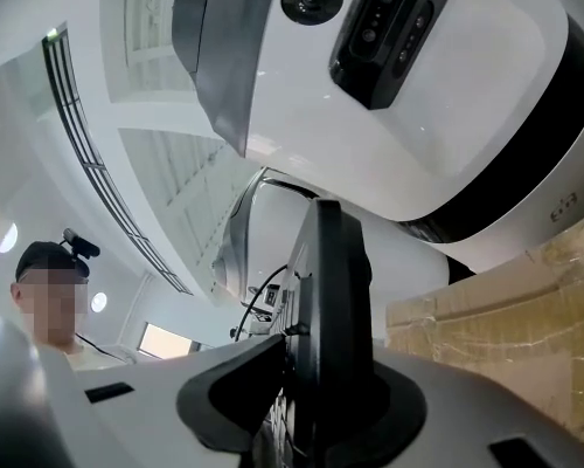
the spot at column 422, row 398 depth from viewpoint - 4 centimeters.
the spot at column 319, row 325 depth from viewpoint - 6 centimeters.
the spot at column 400, row 359 depth from viewpoint - 6 centimeters.
the spot at column 331, row 290 depth from viewpoint - 7 centimeters.
